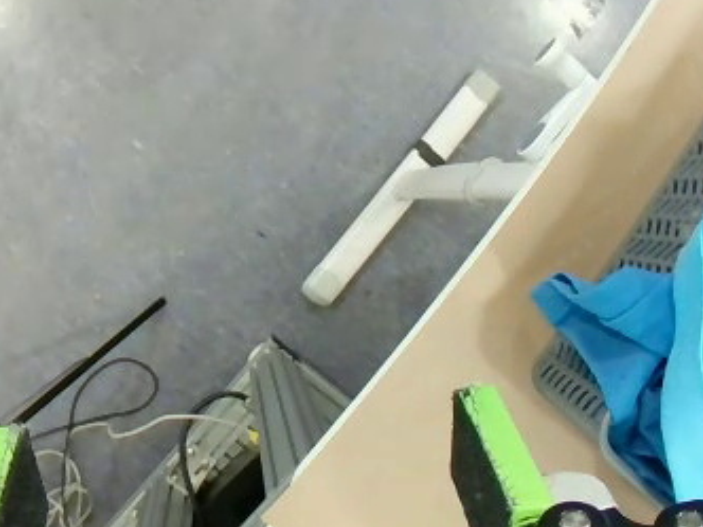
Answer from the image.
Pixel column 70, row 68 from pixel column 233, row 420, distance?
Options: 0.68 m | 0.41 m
0.68 m
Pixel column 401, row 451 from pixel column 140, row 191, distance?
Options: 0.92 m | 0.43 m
0.92 m
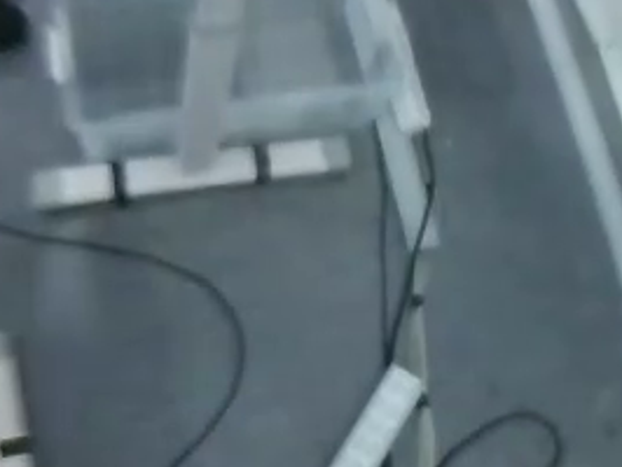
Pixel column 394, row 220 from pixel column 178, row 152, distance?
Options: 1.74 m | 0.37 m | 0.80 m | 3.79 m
0.37 m
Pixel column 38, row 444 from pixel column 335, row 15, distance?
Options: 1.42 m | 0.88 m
0.88 m
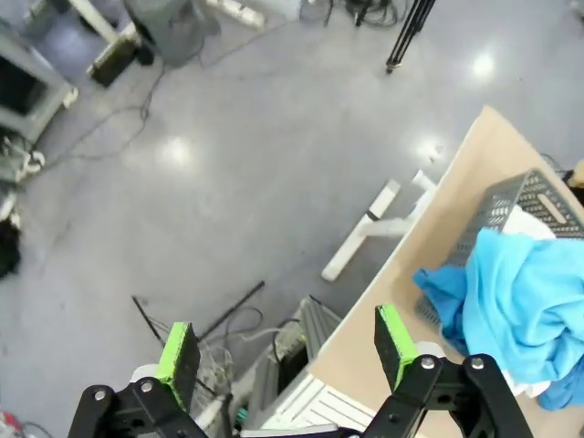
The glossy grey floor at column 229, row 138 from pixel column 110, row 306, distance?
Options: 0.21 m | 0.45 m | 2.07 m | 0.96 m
0.96 m
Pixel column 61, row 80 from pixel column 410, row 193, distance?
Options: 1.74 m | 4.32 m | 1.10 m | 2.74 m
1.74 m
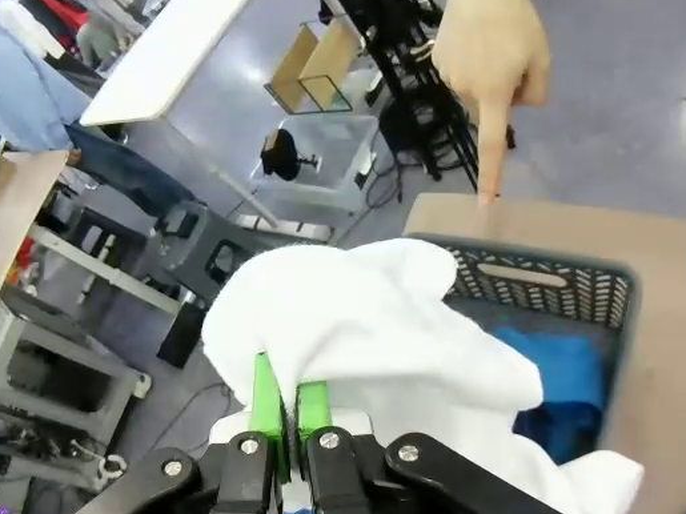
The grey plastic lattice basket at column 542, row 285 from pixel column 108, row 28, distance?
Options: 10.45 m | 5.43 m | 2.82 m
5.43 m
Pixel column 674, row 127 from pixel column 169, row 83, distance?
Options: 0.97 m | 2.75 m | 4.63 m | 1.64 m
1.64 m
